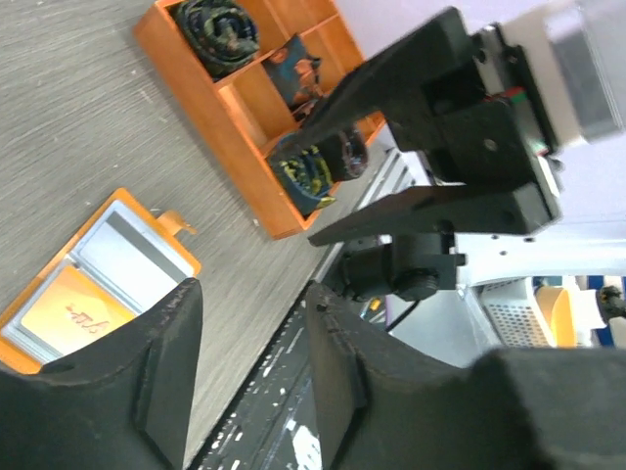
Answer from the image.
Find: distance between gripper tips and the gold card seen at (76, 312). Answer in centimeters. Roughly 19.6 centimetres
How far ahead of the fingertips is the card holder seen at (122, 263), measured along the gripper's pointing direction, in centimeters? Roughly 11.7 centimetres
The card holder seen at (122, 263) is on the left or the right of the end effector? Left
